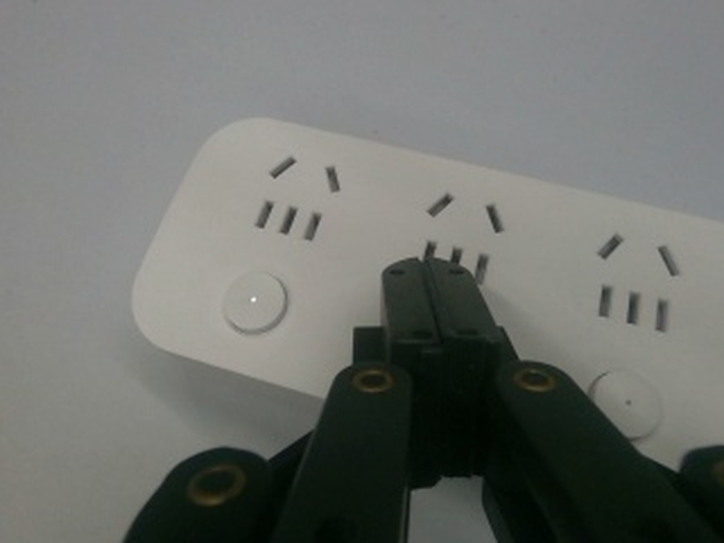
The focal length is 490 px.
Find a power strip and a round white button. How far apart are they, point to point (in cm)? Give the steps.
Power strip: pixel (684, 308), depth ≈ 11.1 cm
Round white button: pixel (256, 299), depth ≈ 11.3 cm
Gap in the image plane ≈ 9.7 cm
Depth gap = 11.3 - 11.1 = 0.2 cm
Distance = sqrt(gap in the image plane^2 + depth gap^2) = sqrt(9.7^2 + 0.2^2) = 9.7 cm
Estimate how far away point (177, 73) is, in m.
0.18
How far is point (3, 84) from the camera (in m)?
0.18
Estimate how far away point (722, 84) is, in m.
0.17
